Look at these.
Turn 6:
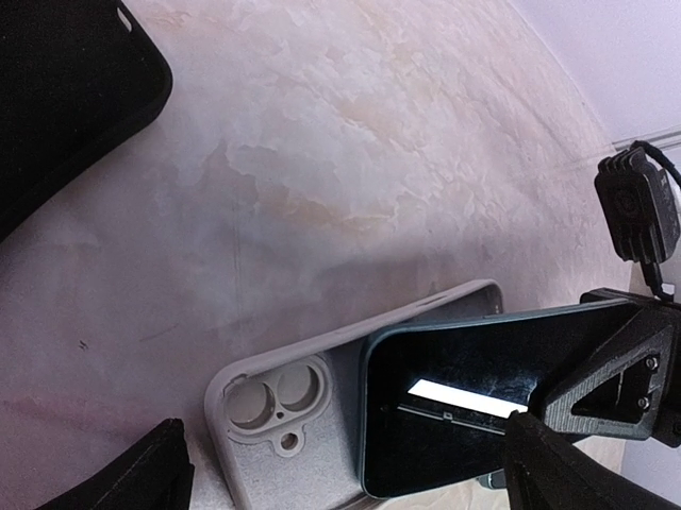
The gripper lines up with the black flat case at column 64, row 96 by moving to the left.
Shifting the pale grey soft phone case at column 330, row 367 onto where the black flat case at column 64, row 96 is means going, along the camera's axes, 7.8 centimeters left, 8.8 centimeters up and 4.9 centimeters back.
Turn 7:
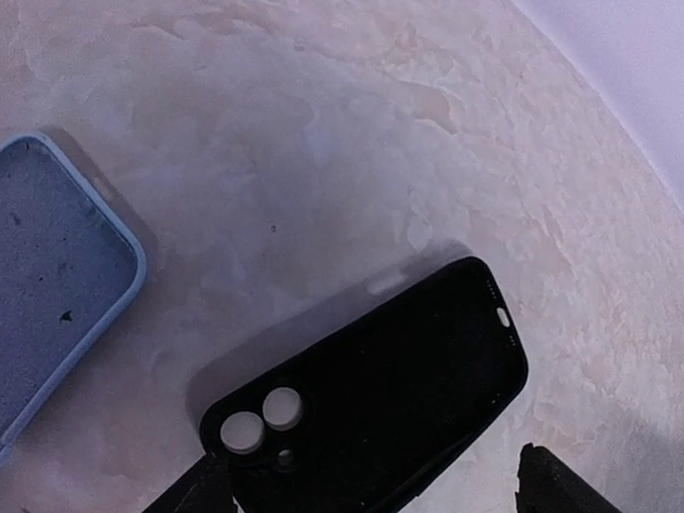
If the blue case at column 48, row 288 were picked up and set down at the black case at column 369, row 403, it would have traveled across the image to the right.
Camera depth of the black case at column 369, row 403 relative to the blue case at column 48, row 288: farther.
